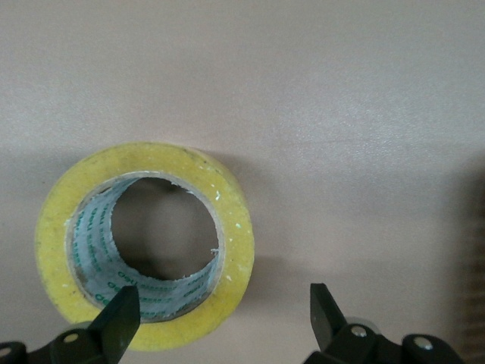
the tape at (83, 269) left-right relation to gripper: Left.
